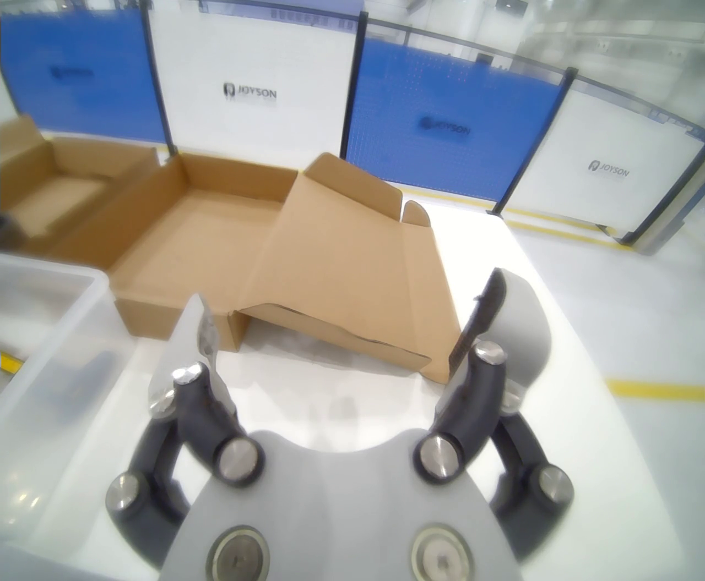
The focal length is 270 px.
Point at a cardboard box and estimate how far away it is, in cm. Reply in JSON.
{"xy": [319, 253], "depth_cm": 34.3}
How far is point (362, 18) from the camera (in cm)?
164.5
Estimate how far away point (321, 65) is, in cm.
183.4
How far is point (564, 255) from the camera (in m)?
2.255
